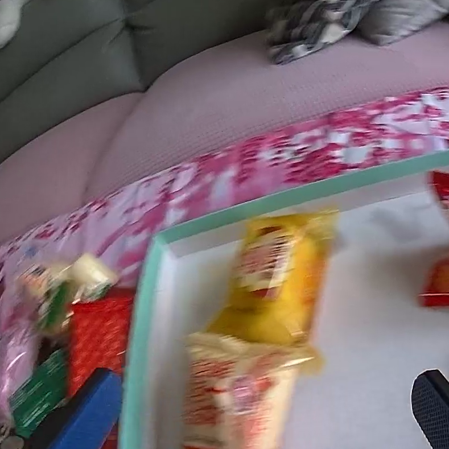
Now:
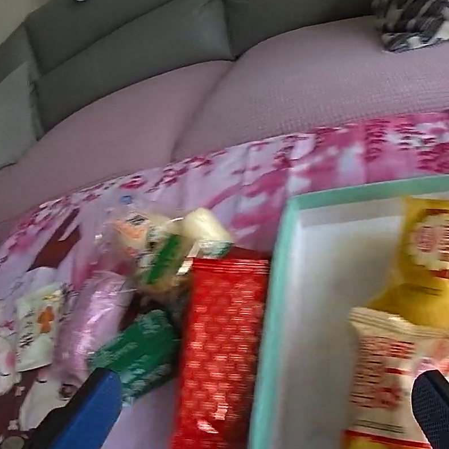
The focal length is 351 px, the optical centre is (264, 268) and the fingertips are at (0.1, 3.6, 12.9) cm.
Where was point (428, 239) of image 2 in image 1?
[256, 259]
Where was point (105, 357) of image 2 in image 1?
[22, 395]
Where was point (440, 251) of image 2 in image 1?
[263, 271]
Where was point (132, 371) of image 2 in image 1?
[40, 406]
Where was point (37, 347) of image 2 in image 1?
out of view
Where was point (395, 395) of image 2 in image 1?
[213, 412]
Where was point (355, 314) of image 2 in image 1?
[191, 340]
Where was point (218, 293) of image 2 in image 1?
[93, 332]
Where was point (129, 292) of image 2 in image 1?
[37, 337]
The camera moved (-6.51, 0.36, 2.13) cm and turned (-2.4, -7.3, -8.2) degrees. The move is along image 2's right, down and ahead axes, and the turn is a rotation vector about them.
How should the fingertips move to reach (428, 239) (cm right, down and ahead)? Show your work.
In image 1: (256, 259)
Lens distortion: too large to triangulate
Depth by eye ≈ 17.0 cm
Right of the camera ≈ 8.6 cm
Down from the camera ≈ -1.5 cm
Offset = (right, down, depth) - fingertips = (8.6, -1.5, 17.0) - (0.1, 3.6, 12.9) = (8.5, -5.1, 4.1) cm
Between the fingers? no
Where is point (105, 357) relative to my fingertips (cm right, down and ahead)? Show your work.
In image 1: (22, 395)
Lens distortion: too large to triangulate
Depth by eye ≈ 22.1 cm
Right of the camera ≈ -11.1 cm
Down from the camera ≈ 6.2 cm
Offset = (right, down, depth) - fingertips = (-11.1, 6.2, 22.1) - (0.1, 3.6, 12.9) = (-11.2, 2.6, 9.2) cm
Between the fingers? no
